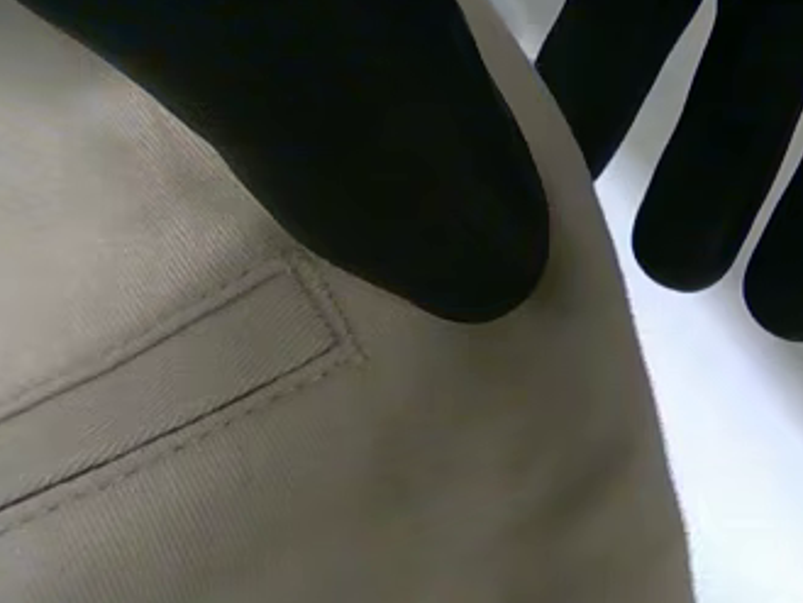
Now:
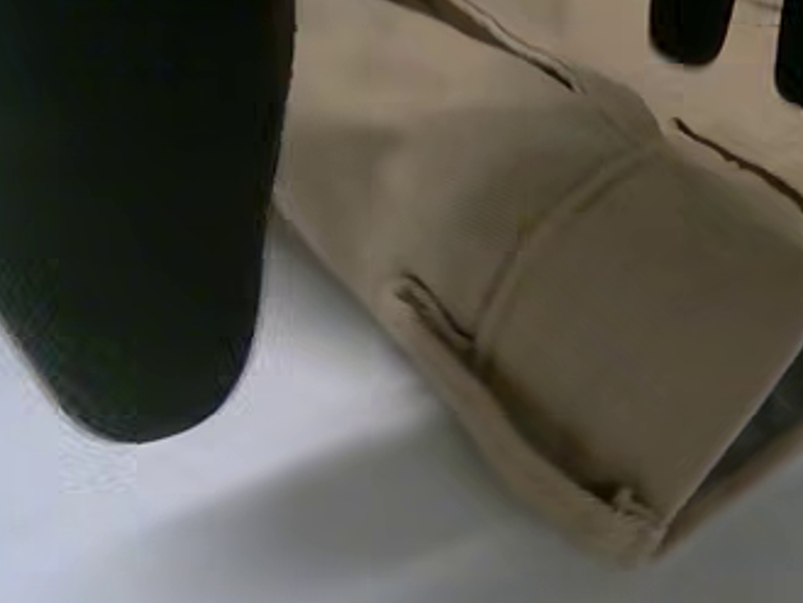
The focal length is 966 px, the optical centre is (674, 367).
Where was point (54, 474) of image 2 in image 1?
out of view
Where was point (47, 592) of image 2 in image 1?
out of view
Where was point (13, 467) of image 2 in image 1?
out of view
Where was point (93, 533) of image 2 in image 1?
out of view
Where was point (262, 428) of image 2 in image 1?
out of view
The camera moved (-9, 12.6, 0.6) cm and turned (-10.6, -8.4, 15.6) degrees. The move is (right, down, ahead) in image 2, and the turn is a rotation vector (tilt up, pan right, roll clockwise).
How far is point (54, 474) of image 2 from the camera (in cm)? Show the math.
Match in image 1: out of view, so can't triangulate
Estimated depth ~ 13.6 cm
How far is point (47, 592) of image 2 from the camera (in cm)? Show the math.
Match in image 1: out of view, so can't triangulate
Estimated depth ~ 12.6 cm
